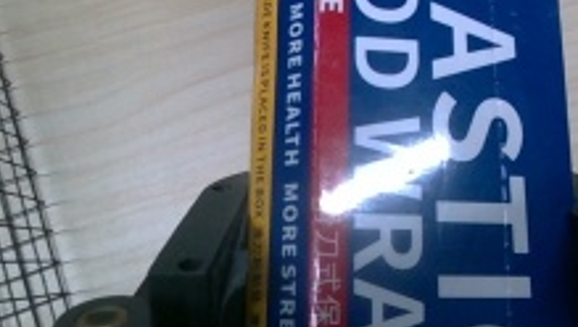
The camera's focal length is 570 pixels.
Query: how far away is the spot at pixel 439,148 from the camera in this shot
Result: 8.8 cm
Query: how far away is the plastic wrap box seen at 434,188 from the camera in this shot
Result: 8.6 cm
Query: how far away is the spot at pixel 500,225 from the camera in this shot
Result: 8.5 cm
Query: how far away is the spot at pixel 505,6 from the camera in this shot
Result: 9.5 cm
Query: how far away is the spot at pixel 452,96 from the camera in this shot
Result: 9.0 cm
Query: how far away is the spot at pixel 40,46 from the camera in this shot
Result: 25.9 cm
